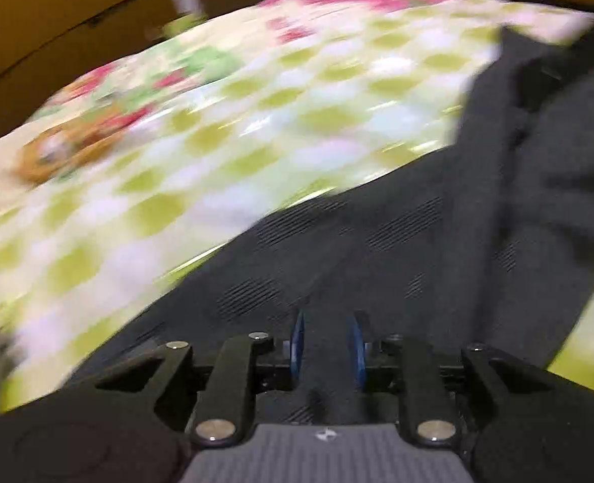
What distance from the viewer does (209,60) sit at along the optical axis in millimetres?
718

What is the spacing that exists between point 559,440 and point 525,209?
0.220 metres

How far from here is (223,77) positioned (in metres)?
0.600

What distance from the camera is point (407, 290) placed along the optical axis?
0.203m

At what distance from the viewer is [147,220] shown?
13.40 inches

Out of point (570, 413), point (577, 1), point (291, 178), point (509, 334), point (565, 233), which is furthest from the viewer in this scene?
point (577, 1)

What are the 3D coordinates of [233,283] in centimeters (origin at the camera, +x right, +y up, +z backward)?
(-3.8, -2.5, -22.3)

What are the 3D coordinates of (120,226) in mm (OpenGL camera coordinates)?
(-174, 13, -342)

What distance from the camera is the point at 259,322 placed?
20.4cm

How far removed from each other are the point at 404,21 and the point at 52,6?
6.320 feet

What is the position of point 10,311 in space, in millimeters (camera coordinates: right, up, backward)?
(-300, -74, -305)

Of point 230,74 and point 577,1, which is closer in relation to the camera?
point 230,74

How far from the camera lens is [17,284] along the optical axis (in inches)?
13.11

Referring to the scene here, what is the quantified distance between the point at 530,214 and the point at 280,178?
0.217 metres

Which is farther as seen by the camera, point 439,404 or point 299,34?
point 299,34

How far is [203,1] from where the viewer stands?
7.610ft

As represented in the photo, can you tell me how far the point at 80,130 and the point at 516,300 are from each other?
721mm

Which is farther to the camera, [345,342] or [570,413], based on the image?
[345,342]

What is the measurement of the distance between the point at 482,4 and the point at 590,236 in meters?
0.794

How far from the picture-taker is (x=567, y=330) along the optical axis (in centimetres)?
16.9

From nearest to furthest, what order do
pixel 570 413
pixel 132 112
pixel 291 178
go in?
pixel 570 413, pixel 291 178, pixel 132 112

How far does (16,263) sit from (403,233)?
1.386 feet

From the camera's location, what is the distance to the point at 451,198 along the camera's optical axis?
24.4 centimetres
